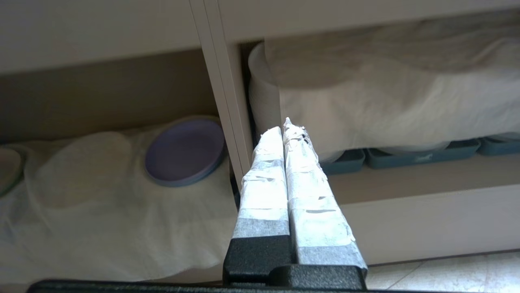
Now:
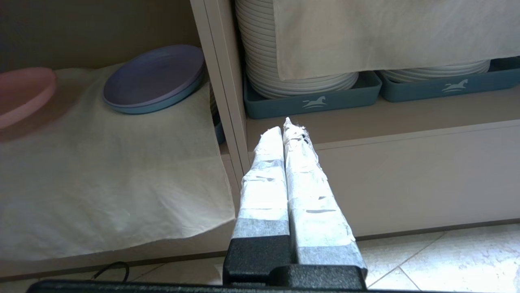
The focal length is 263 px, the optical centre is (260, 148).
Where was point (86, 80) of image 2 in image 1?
[127, 147]
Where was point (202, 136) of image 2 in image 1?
[224, 203]
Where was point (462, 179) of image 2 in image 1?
[432, 226]
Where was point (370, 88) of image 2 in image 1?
[356, 160]
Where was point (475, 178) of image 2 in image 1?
[443, 225]
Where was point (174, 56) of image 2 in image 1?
[199, 129]
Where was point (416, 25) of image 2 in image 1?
[388, 123]
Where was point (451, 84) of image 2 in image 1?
[420, 157]
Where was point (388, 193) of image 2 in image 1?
[372, 237]
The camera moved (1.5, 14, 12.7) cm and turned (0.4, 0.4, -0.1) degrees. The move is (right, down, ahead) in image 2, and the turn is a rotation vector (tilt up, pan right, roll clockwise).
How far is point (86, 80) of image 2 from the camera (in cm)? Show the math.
Match in image 1: (127, 147)
Lens distortion: small
Corrected for the turn = (127, 147) rotated by (-0.4, -0.4, 0.1) degrees = (125, 149)
Disparity in y = 149 - 80 = 69 px
Pixels from centre = 149 - 148 = 1 px
Depth = (focal length * move down - pixels from centre * move ahead) / disparity = (263 * 14 - 1 * 12.7) / 69 = (3682 - 12.7) / 69 = 3669.3 / 69 = 53.2 cm
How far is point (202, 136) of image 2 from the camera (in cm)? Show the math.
Match in image 1: (224, 203)
Lens distortion: small
Corrected for the turn = (224, 203) rotated by (-0.4, -0.4, 0.1) degrees = (222, 205)
Disparity in y = 205 - 136 = 69 px
Pixels from centre = 205 - 148 = 57 px
Depth = (focal length * move down - pixels from centre * move ahead) / disparity = (263 * 14 - 57 * 12.7) / 69 = (3682 - 723.9) / 69 = 2958.1 / 69 = 42.9 cm
